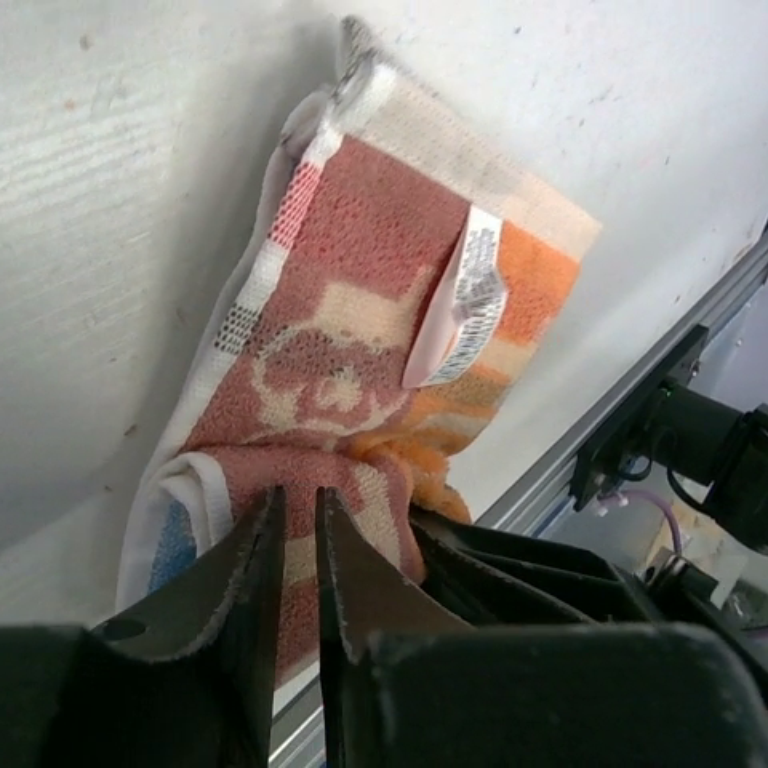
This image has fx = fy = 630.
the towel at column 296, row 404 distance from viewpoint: 15.2 cm.
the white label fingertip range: 6.9 cm.
